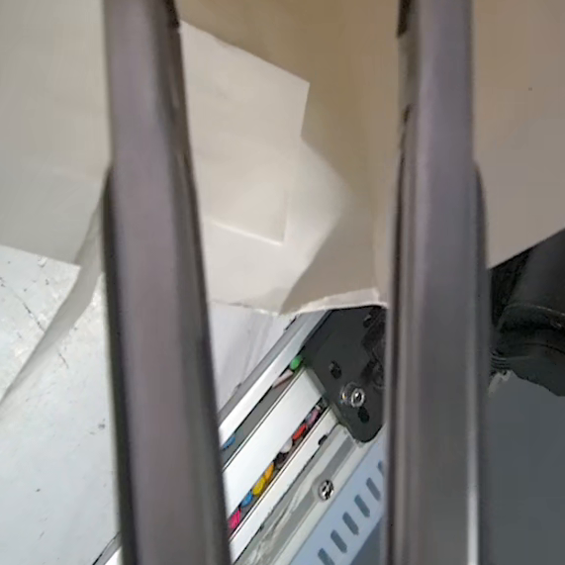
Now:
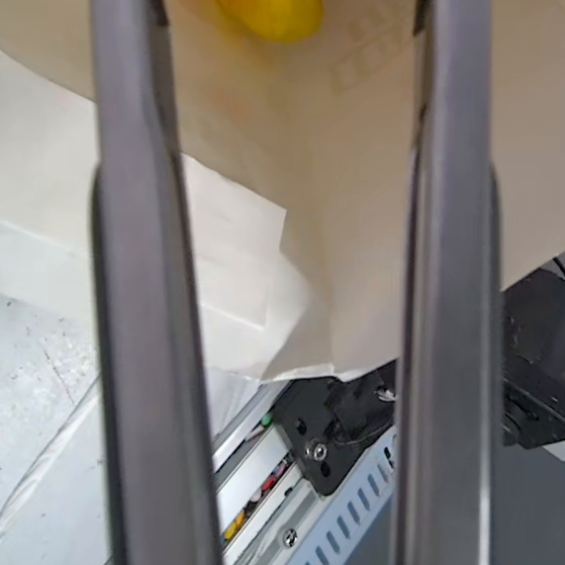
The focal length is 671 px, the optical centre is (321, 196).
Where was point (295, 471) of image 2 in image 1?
[330, 417]
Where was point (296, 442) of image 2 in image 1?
[329, 387]
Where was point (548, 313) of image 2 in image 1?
out of view
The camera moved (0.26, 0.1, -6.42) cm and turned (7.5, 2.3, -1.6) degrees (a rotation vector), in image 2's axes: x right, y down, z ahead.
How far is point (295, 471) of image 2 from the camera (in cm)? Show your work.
Match in image 1: (330, 417)
Lens distortion: small, but non-square pixels can throw off triangulation
Depth ≈ 40.9 cm
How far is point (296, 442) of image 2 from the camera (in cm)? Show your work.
Match in image 1: (329, 387)
Lens distortion: small, but non-square pixels can throw off triangulation
Depth ≈ 40.0 cm
